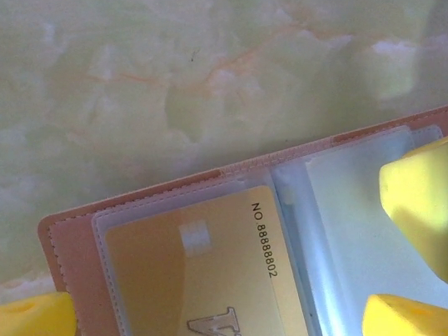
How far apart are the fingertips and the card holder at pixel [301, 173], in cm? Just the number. 4.7
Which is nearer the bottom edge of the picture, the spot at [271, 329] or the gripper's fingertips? The spot at [271, 329].
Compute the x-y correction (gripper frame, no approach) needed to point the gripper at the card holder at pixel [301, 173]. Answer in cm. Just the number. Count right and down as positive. 2.8, -2.2
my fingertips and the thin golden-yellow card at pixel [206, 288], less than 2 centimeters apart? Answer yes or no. Yes.
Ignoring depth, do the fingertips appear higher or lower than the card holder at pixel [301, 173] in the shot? Lower.
